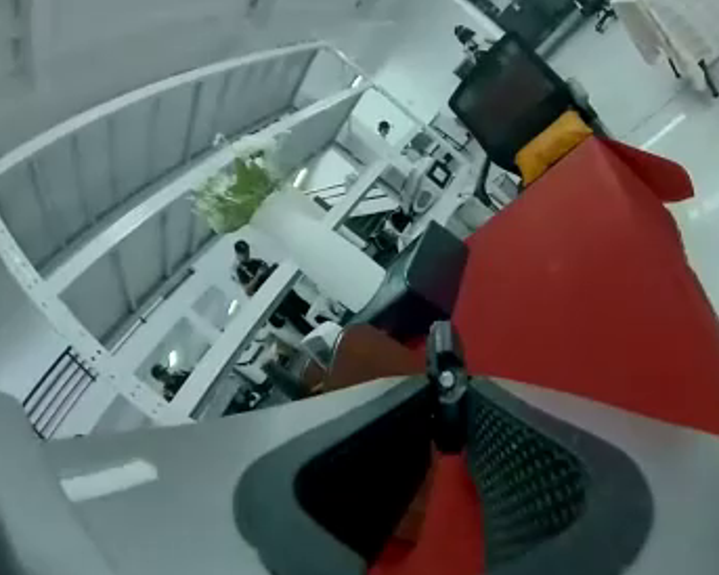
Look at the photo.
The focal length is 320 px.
The picture puts pixel (497,301) at a depth of 32.8cm.
Of pixel (206,315) and pixel (455,244), the one with the larger depth is pixel (206,315).
The camera is separated from pixel (330,273) by 54.5cm.
The picture puts pixel (579,124) at a depth of 91.3cm.
